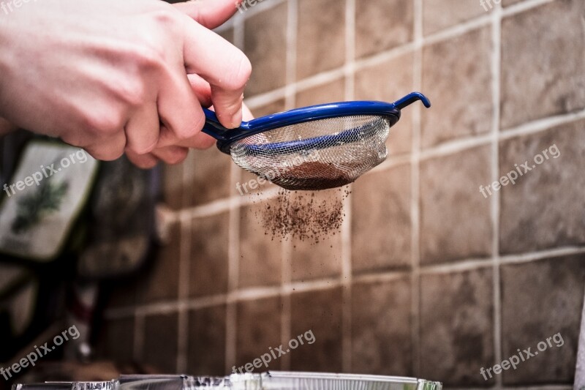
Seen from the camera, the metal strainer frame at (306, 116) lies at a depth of 54.9 cm.
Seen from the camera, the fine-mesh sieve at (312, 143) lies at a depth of 56.7 cm.
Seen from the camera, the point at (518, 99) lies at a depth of 63.2 cm.
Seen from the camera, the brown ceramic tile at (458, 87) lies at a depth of 66.7 cm.
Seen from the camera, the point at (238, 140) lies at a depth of 57.6 cm.
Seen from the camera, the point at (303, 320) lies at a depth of 74.5 cm.
